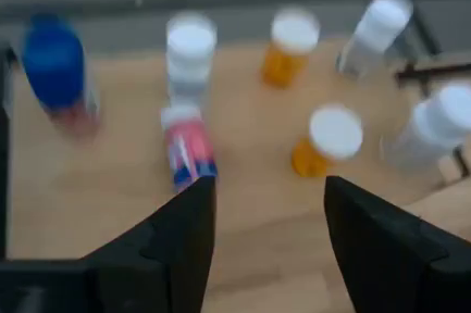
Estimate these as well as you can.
Input: After going 9 cm forward, am I still short of the pink bottle seen at <187, 149>? Yes or no?
Output: Yes
Input: Relative to the gripper, how far over to the left or right is the pink bottle seen at <187, 149>? Use cm. Answer in a sentence.
Output: Centering the tool tip on the pink bottle seen at <187, 149> calls for a sideways translation of 5.6 cm left.
